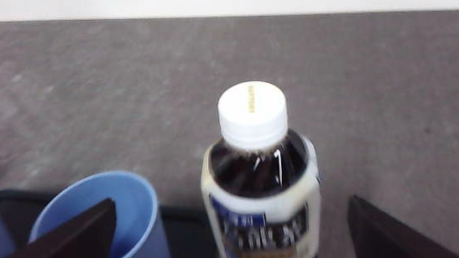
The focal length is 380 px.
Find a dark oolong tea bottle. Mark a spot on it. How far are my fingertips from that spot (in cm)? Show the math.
Where the fingertips would meet: pixel (234, 209), depth ~ 12.3 cm
Dark oolong tea bottle: pixel (263, 212), depth ~ 17.2 cm
Forward = object depth - fingertip depth = 17.2 - 12.3 = 4.9 cm
Right of the fingertips ~ 1.3 cm
Down from the fingertips ~ 1.3 cm
Total distance = sqrt(forward**2 + right**2 + down**2) = sqrt(4.9**2 + 1.3**2 + 1.3**2) = 5.2 cm
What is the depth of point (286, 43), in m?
0.58
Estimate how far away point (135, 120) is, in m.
0.49
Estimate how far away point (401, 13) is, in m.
0.60
